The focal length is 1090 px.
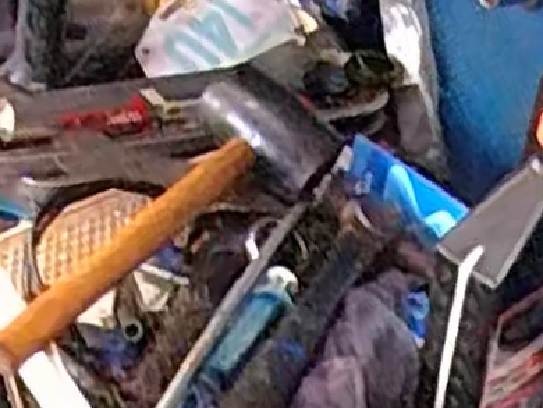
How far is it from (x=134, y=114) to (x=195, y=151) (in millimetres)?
58

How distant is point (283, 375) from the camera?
26.95 inches

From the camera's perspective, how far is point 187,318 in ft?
2.410

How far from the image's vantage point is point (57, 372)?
0.705 metres

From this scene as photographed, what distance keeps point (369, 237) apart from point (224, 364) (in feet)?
0.649

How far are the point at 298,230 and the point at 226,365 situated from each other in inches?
6.93

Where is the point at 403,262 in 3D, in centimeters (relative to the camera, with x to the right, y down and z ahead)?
(9.9, 4.4, 84.2)

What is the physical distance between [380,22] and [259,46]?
0.380 ft

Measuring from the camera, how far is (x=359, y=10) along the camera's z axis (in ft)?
3.331

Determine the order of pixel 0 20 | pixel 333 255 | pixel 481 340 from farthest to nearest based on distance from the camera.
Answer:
pixel 0 20 → pixel 333 255 → pixel 481 340

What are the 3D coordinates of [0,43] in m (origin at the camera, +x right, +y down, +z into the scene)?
(-0.233, -0.138, 0.922)

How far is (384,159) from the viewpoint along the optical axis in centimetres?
88.6

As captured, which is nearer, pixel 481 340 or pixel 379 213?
pixel 481 340

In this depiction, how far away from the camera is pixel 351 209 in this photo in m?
0.842

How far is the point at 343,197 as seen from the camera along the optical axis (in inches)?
33.39

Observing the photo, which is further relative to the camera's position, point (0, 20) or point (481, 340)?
point (0, 20)

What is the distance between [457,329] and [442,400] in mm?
72

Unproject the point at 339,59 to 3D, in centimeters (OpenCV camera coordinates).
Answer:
(6.3, -13.6, 103.0)

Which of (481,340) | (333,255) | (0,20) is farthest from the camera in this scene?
(0,20)

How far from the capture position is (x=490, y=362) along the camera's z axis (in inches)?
27.72

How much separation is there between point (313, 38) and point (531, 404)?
1.335 ft

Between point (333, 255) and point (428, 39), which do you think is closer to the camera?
point (333, 255)

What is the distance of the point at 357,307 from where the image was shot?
30.92 inches
